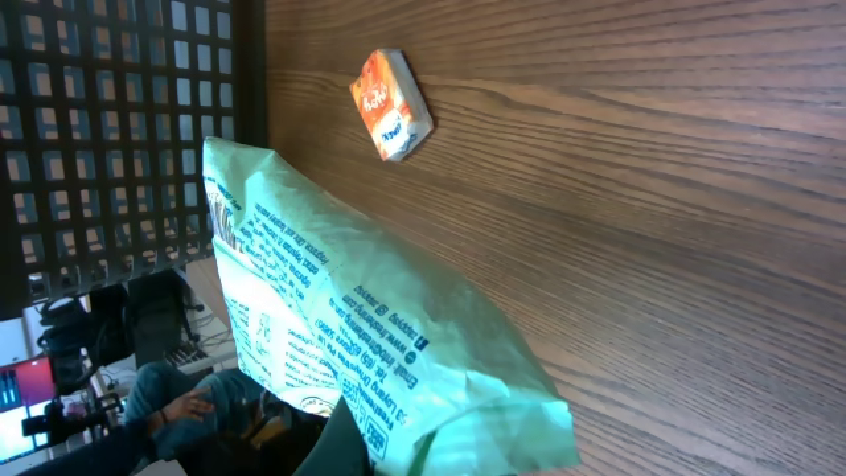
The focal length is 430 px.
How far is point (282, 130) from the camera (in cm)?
50.4
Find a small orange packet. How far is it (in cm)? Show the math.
Position in the image: (390, 102)
Edges: (369, 55), (412, 150)
Apparent size = √((412 - 369)² + (150 - 55)²) = 104 px
Physical size ≈ 8.4 cm
Depth = focal length · physical size / apparent size = 430 · 8.4 / 104 = 34.7 cm
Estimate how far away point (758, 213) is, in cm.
19.9
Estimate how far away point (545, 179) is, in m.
0.273
